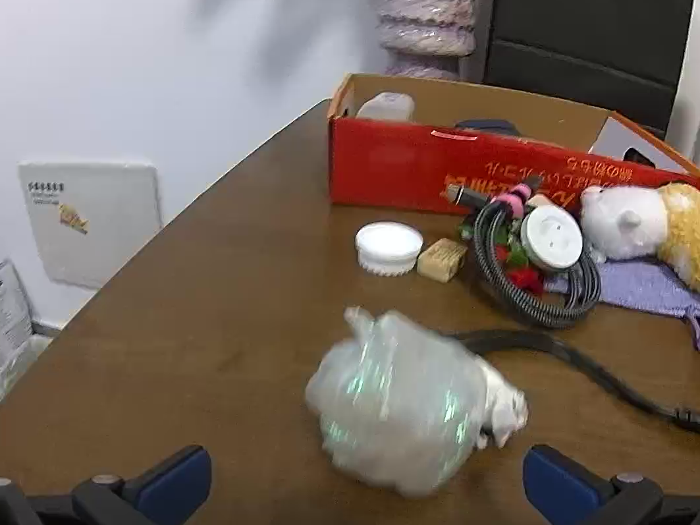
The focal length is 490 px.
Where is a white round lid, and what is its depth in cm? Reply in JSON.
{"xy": [388, 247], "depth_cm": 29.5}
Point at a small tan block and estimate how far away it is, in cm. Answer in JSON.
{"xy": [442, 260], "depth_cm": 29.6}
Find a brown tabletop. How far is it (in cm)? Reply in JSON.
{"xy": [217, 316], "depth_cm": 25.7}
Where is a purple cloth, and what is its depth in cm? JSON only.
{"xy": [648, 290], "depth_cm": 30.4}
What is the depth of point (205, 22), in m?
0.664
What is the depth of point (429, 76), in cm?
56.9
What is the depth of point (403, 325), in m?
0.174
